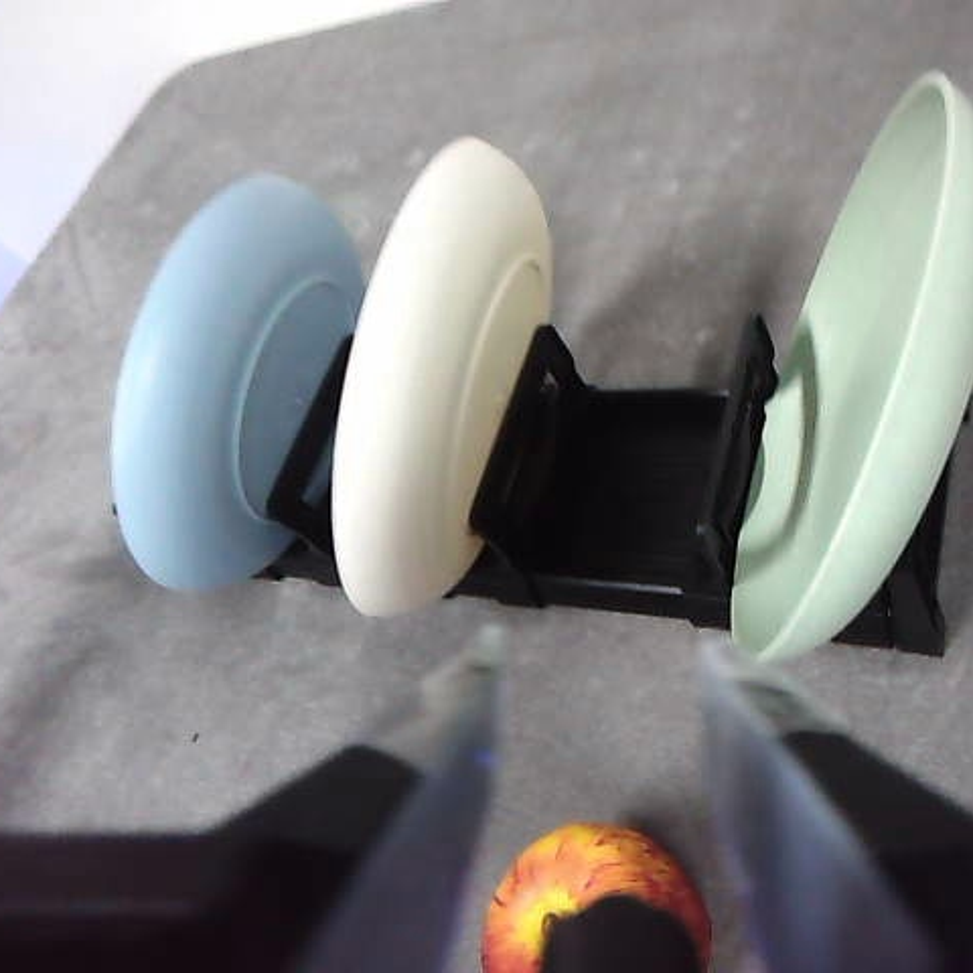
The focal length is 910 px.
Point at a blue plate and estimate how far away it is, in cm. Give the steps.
Position in the image: (252, 303)
Opposite edges: (168, 586), (285, 181)
Span in the image = sqrt((285 - 168)^2 + (586 - 181)^2) = 422 px
Real span ≈ 18.0 cm
Depth = focal length * real span / span in the image = 910 * 18.0 / 422 = 38.8 cm
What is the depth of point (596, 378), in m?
0.486
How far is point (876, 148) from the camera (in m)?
0.338
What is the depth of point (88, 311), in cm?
74.3
